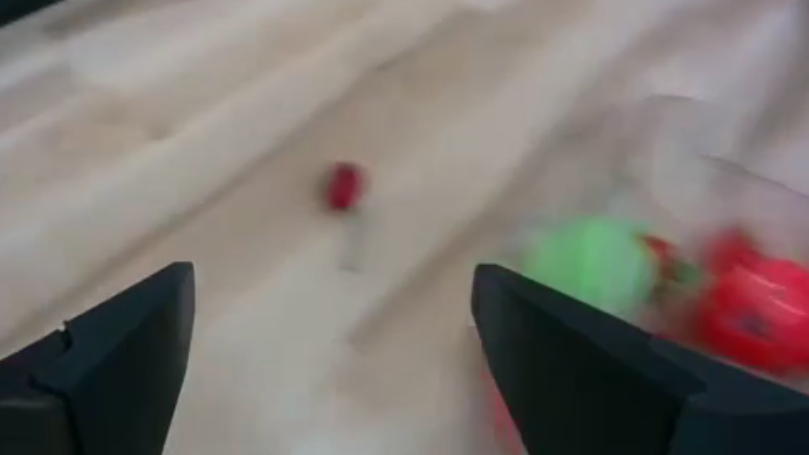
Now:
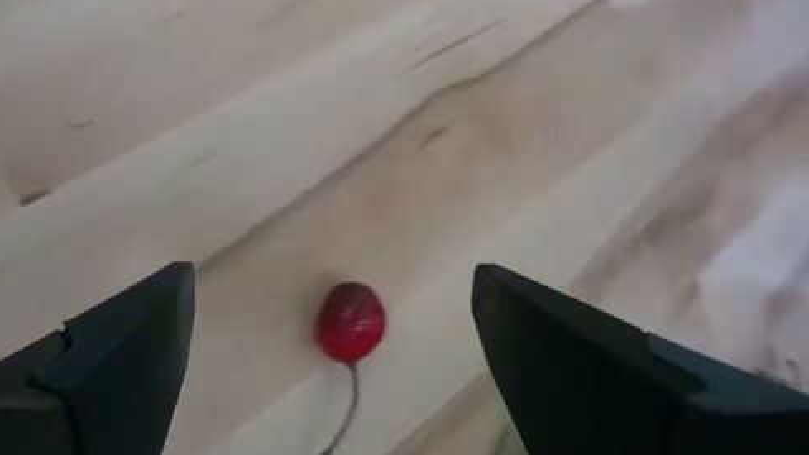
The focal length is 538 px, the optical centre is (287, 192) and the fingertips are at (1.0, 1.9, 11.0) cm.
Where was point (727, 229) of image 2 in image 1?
[635, 134]
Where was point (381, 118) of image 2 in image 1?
[337, 84]
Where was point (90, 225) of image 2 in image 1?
[188, 148]
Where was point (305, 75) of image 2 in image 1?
[289, 68]
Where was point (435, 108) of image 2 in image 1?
[370, 77]
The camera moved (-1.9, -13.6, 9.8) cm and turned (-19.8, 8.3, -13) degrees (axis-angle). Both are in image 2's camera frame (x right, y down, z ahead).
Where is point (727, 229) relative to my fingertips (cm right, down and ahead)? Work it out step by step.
Match in image 1: (635, 134)
Lens distortion: small
With the camera's turn undone = (635, 134) rotated by (19.8, -8.3, 13) degrees = (578, 20)
Disparity in y = 20 - 229 = -209 px
Pixels from centre = 20 - 192 = -172 px
Depth = (focal length * move down - pixels from centre * move ahead) / disparity = (538 * (-13.6) - (-172) * 9.8) / (-209) = (-7316.8 - (-1685.6)) / (-209) = -5631.2 / (-209) = 26.9 cm
Right of the camera: about 22.3 cm
Down from the camera: about 1.9 cm
Offset = (right, down, depth) - fingertips = (22.3, 1.9, 26.9) - (1.0, 1.9, 11.0) = (21.3, 0.0, 15.9) cm
Between the fingers? no
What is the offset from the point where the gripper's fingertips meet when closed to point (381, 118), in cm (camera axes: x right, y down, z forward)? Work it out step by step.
Match in image 1: (337, 84)
Lens distortion: small
With the camera's turn undone = (337, 84) rotated by (19.8, -8.3, 13) degrees = (310, -123)
Disparity in y = -123 - 118 = -241 px
Pixels from centre = -123 - 192 = -315 px
Depth = (focal length * move down - pixels from centre * move ahead) / disparity = (538 * (-13.6) - (-315) * 9.8) / (-241) = (-7316.8 - (-3087)) / (-241) = -4229.8 / (-241) = 17.6 cm
Right of the camera = (x - centre x) * depth / focal length = (381 - 287) * 17.6 / 538 = 3.1 cm
Down from the camera = (y - centre y) * depth / focal length = (118 - 192) * 17.6 / 538 = -2.4 cm
Offset = (right, down, depth) - fingertips = (3.1, -2.4, 17.6) - (1.0, 1.9, 11.0) = (2.1, -4.3, 6.6) cm
Between the fingers? no
